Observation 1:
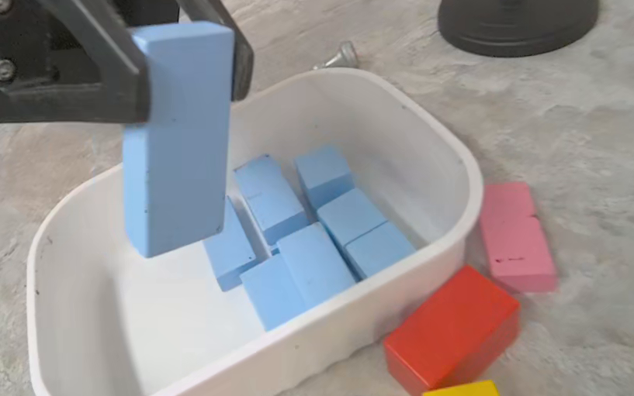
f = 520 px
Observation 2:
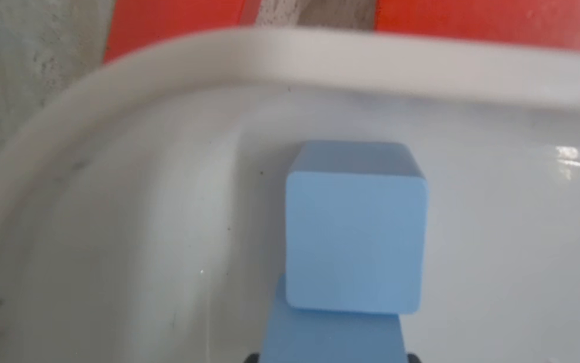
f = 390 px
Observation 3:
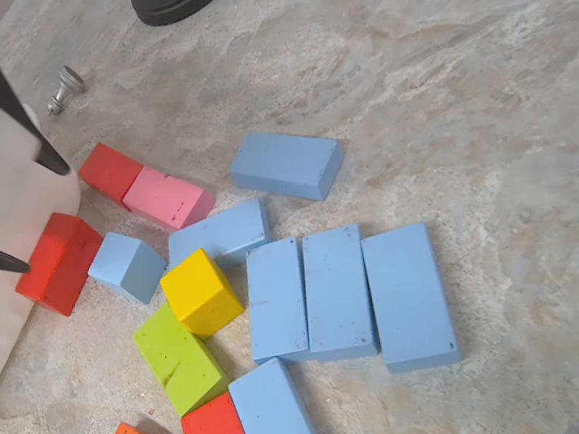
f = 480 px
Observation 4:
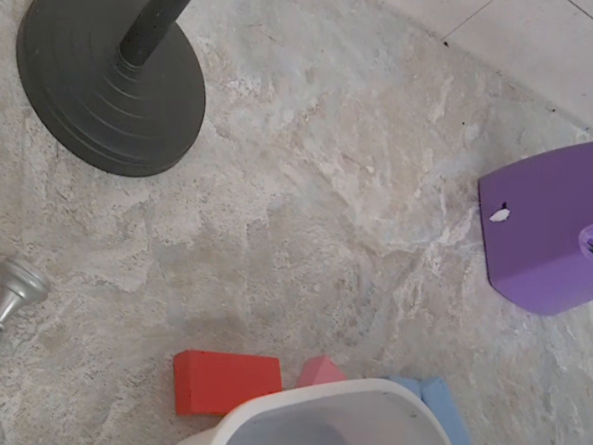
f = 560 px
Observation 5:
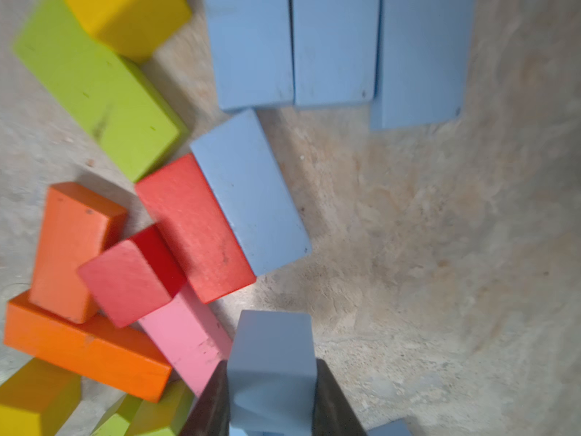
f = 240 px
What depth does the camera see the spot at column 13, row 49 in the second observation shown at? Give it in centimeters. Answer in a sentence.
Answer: The camera is separated from the spot at column 13, row 49 in the second observation shown by 11.5 cm.
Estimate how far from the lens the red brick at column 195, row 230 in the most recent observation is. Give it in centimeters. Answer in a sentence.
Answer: The distance from the camera to the red brick at column 195, row 230 in the most recent observation comes out to 10.6 cm.
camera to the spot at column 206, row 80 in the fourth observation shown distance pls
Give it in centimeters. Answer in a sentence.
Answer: Seen from the camera, the spot at column 206, row 80 in the fourth observation shown lies at a depth of 35.8 cm.
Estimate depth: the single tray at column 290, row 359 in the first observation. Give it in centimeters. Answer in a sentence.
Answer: By my estimate, the single tray at column 290, row 359 in the first observation is 26.5 cm from the camera.
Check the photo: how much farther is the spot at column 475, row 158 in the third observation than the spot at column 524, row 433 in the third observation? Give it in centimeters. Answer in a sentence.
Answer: Behind the spot at column 524, row 433 in the third observation, at a greater camera distance, sits the spot at column 475, row 158 in the third observation, by 7.1 cm.
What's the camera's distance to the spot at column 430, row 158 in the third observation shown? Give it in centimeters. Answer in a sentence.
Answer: The camera depth at the spot at column 430, row 158 in the third observation shown is 27.9 cm.
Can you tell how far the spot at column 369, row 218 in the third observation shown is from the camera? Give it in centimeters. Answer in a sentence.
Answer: The spot at column 369, row 218 in the third observation shown sits 27.4 cm from the camera.
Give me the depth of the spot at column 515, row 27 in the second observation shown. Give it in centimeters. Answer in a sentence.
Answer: The camera depth at the spot at column 515, row 27 in the second observation shown is 6.7 cm.
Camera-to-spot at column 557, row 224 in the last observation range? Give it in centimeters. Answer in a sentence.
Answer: By my estimate, the spot at column 557, row 224 in the last observation is 12.6 cm from the camera.
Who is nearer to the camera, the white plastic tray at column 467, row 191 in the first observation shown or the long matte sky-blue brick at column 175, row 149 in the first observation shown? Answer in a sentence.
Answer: Depth-wise, of the white plastic tray at column 467, row 191 in the first observation shown and the long matte sky-blue brick at column 175, row 149 in the first observation shown, the nearer is the long matte sky-blue brick.
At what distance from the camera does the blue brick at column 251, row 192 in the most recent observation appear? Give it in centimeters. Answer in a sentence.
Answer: Measured from the camera, the blue brick at column 251, row 192 in the most recent observation is 10.2 cm away.
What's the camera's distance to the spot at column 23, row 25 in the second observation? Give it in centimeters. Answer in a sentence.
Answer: Relative to the camera, the spot at column 23, row 25 in the second observation sits at a depth of 11.3 cm.
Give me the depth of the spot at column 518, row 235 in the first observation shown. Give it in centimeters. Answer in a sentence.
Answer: The z-distance from the camera to the spot at column 518, row 235 in the first observation shown is 31.9 cm.
